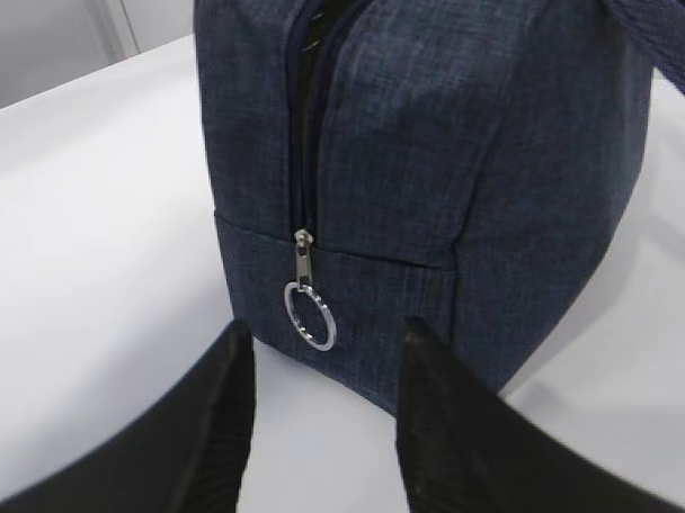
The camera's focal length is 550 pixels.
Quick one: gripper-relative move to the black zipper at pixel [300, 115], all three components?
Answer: 0.5 cm to the left, 3.6 cm up, 7.9 cm forward
